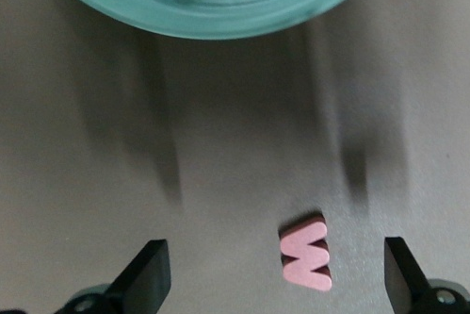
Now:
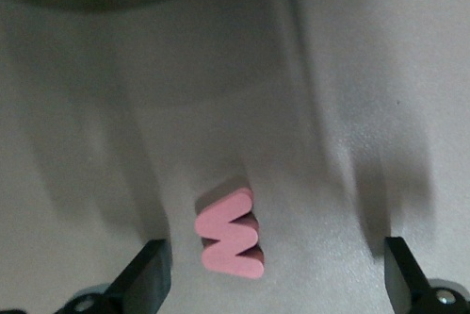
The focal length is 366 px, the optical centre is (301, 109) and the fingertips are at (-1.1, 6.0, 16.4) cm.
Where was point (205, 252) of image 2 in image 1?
[286, 266]
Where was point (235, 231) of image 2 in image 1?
[312, 252]
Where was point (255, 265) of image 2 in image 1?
[325, 280]
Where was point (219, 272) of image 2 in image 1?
[296, 283]
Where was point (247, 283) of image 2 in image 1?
[317, 294]
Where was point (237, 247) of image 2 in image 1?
[312, 265]
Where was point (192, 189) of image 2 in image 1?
[277, 215]
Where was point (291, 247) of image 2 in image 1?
[353, 267]
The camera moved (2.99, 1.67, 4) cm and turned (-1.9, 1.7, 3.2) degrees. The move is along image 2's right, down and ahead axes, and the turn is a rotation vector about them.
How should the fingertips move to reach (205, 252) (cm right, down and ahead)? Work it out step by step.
Same point in image 1: (286, 266)
Lens distortion: small
With the camera's turn undone = (286, 266) rotated by (1.9, -1.7, -3.2) degrees = (284, 253)
Shift in x = 284 - 205 = 79 px
Pixels from centre = 284 - 301 = -17 px
Depth = (focal length × move right - pixels from centre × move ahead) / shift = (366 × 2.99 - (-17) × 4) / 79 = (1094.34 - (-68)) / 79 = 1162.34 / 79 = 14.7 cm
Right of the camera = (x - centre x) × depth / focal length = (205 - 301) × 14.7 / 366 = -3.9 cm
Down from the camera = (y - centre y) × depth / focal length = (252 - 109) × 14.7 / 366 = 5.7 cm
Offset = (right, down, depth) - fingertips = (-3.9, 5.7, 14.7) - (-1.1, 6.0, 16.4) = (-2.8, -0.3, -1.7) cm
Between the fingers? maybe
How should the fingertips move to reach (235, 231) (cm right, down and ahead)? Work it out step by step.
Same point in image 1: (312, 252)
Lens distortion: small
With the camera's turn undone = (312, 252) rotated by (1.9, -1.7, -3.2) degrees = (309, 238)
Shift in x = 309 - 235 = 74 px
Pixels from centre = 309 - 301 = 8 px
Depth = (focal length × move right - pixels from centre × move ahead) / shift = (366 × 2.99 - 8 × 4) / 74 = (1094.34 - 32) / 74 = 1062.34 / 74 = 14.4 cm
Right of the camera = (x - centre x) × depth / focal length = (235 - 301) × 14.4 / 366 = -2.6 cm
Down from the camera = (y - centre y) × depth / focal length = (231 - 109) × 14.4 / 366 = 4.8 cm
Offset = (right, down, depth) - fingertips = (-2.6, 4.8, 14.4) - (-1.1, 6.0, 16.4) = (-1.5, -1.2, -2.0) cm
Between the fingers? maybe
